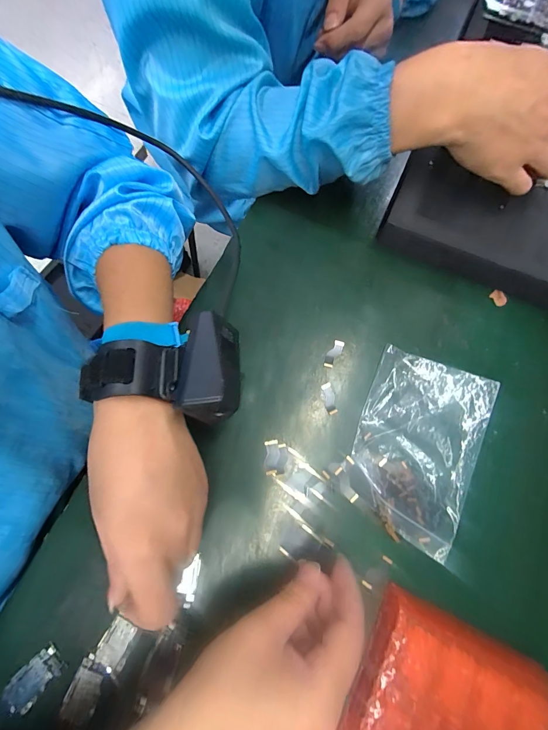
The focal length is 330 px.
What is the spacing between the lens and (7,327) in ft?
0.73

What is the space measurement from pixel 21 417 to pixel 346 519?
253 mm

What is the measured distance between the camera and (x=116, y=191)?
9.42 inches

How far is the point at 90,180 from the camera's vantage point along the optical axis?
236 mm

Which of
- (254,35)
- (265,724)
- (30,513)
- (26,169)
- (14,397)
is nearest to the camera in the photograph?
(265,724)

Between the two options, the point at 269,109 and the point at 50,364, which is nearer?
the point at 50,364

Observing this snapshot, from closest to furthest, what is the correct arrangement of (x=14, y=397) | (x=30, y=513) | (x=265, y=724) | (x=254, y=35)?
1. (x=265, y=724)
2. (x=14, y=397)
3. (x=30, y=513)
4. (x=254, y=35)

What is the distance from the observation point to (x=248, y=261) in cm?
32.3

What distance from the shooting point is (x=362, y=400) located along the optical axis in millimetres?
287

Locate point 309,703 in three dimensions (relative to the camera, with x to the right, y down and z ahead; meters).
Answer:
(0.017, 0.163, 0.159)

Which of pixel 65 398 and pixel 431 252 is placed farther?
pixel 431 252

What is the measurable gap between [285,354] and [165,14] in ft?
0.92

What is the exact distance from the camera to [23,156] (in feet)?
0.64

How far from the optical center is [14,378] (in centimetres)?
23.0

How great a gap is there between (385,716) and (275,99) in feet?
1.53

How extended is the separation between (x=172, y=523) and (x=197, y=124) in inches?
12.43

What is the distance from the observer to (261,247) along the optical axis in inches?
12.87

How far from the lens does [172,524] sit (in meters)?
0.18

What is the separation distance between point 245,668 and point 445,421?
224 millimetres

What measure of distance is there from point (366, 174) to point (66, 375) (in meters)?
0.32

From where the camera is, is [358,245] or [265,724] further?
[358,245]

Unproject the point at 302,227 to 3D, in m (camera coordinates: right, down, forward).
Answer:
(0.030, -0.140, 0.339)

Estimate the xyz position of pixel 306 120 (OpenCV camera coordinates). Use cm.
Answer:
(2.6, -19.5, 26.4)
